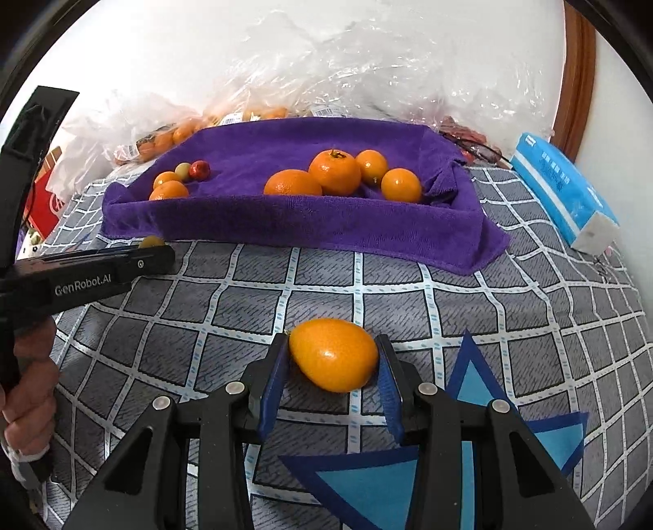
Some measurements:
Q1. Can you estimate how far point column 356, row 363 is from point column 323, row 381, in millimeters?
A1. My estimate is 16 millimeters.

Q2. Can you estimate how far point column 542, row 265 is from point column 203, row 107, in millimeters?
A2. My estimate is 603 millimeters.

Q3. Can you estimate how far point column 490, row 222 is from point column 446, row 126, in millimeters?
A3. My estimate is 213 millimeters.

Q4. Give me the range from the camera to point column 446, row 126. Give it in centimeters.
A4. Approximately 28.8 centimeters.

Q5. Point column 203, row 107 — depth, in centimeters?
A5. 38.5 centimeters from the camera.

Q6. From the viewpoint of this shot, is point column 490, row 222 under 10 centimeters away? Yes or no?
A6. no

